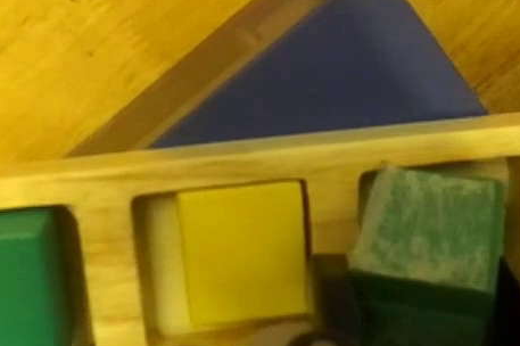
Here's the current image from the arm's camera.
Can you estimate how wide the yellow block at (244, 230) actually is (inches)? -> 1.0 in
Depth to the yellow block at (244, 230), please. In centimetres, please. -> 17.5 cm
